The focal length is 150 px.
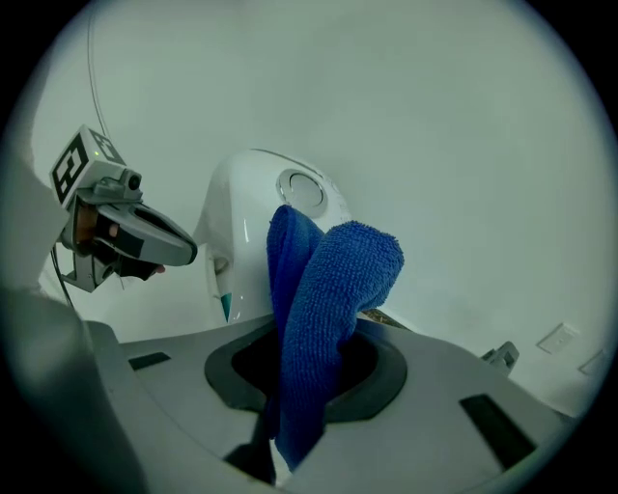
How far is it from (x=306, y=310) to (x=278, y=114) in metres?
0.774

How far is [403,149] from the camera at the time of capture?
0.974 ft

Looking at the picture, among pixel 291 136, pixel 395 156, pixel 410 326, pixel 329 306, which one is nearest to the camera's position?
pixel 329 306

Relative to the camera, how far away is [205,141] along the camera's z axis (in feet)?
1.741

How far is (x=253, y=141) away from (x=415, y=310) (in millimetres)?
1095

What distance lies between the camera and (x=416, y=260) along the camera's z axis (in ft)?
1.190

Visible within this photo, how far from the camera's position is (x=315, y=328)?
6.1cm

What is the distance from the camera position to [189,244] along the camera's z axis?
4.82 inches

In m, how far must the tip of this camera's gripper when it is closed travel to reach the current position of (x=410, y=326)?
0.540

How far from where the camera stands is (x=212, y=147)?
0.567 m

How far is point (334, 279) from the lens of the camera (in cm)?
6.8

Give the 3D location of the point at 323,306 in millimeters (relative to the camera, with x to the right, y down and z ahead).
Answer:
(7, 29, 64)

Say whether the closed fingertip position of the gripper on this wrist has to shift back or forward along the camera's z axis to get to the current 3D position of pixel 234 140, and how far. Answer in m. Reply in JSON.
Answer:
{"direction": "forward", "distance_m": 0.514}

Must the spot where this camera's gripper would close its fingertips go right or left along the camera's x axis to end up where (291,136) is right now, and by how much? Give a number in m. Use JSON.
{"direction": "left", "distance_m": 0.068}

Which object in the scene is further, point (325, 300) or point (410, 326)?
point (410, 326)

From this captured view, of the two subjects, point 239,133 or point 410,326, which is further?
point 239,133

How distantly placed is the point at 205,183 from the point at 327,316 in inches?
33.05

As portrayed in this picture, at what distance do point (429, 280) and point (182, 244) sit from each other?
53.2cm

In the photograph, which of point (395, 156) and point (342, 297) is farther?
point (395, 156)

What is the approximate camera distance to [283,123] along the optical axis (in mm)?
521

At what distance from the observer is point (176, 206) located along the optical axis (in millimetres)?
557

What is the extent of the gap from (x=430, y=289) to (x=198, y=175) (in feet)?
3.431

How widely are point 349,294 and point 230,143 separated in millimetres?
887

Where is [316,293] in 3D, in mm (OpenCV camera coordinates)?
(3, 23, 67)

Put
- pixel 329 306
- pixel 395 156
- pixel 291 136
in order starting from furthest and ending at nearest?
pixel 291 136, pixel 395 156, pixel 329 306

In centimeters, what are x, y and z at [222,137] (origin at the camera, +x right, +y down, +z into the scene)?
(-43.8, -54.2, 57.6)

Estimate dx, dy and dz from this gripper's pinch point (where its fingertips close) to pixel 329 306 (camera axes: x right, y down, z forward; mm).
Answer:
(16, -24, -42)
